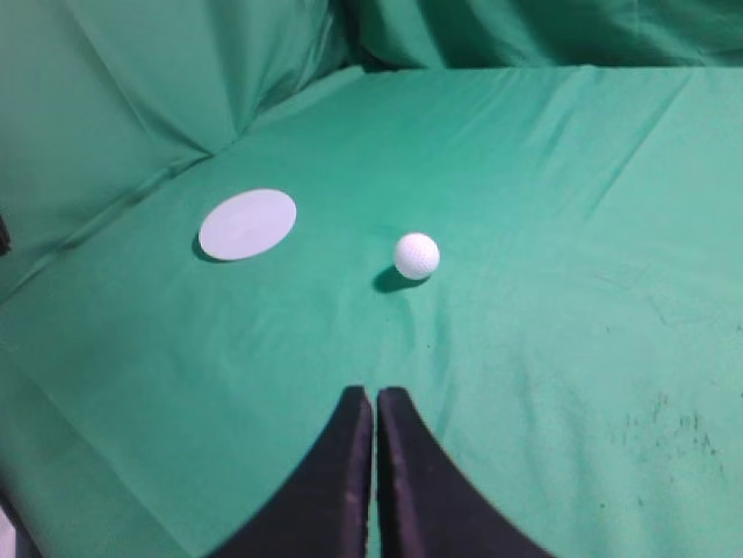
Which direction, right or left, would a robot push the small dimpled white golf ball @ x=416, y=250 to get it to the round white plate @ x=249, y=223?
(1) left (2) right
(1) left
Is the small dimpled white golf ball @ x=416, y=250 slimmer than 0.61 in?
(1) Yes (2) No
(2) No
